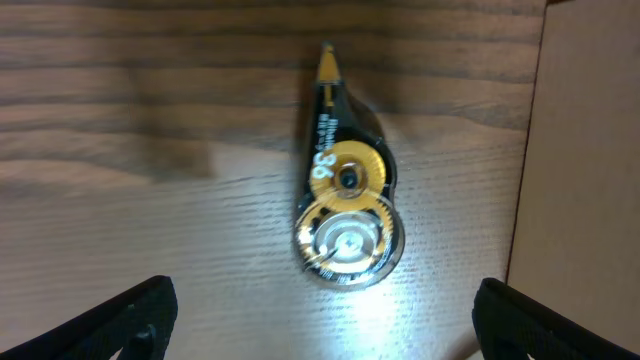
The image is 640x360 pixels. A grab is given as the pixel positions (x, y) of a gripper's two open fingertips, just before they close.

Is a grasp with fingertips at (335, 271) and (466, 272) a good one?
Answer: No

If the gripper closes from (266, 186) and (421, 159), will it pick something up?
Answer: Yes

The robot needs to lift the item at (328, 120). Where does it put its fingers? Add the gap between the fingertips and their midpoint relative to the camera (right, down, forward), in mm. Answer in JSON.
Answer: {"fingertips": [[273, 181], [423, 191]], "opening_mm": 63, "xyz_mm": [12, 2, 135]}

